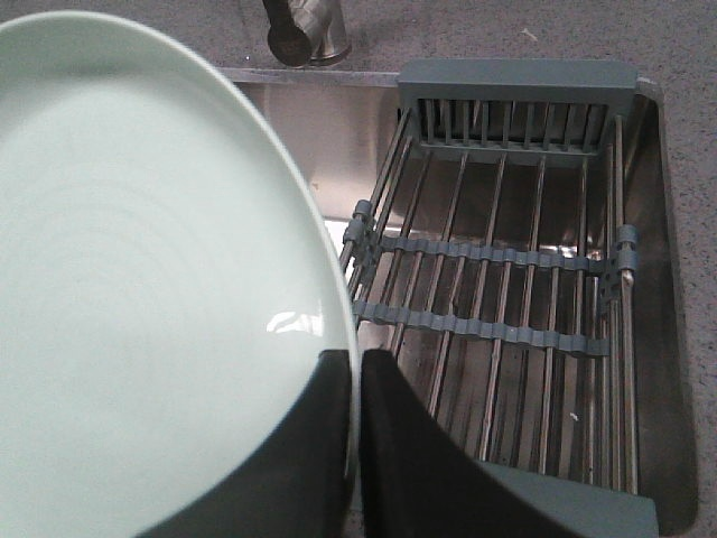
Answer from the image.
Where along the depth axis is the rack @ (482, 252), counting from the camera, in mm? 450
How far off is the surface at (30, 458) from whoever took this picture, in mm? 166
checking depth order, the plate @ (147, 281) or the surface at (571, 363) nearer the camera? plate @ (147, 281)
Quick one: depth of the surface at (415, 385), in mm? 400
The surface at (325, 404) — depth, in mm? 91
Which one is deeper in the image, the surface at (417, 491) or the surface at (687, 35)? surface at (687, 35)
